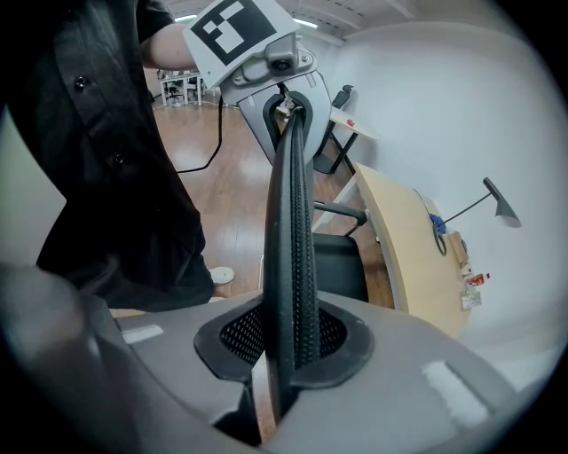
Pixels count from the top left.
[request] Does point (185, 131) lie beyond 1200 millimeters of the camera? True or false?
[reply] true
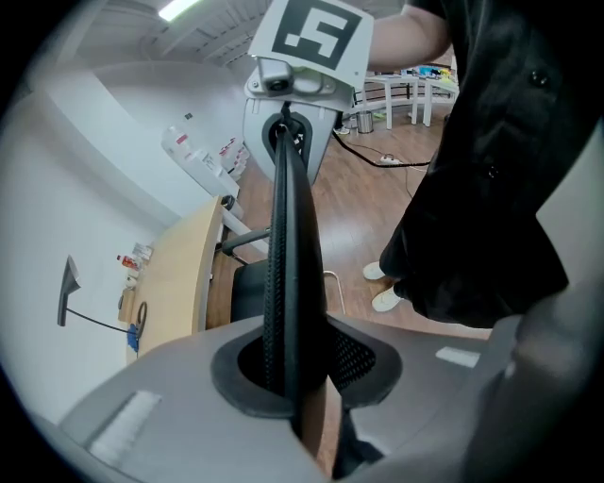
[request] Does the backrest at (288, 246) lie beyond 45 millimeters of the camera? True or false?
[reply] true
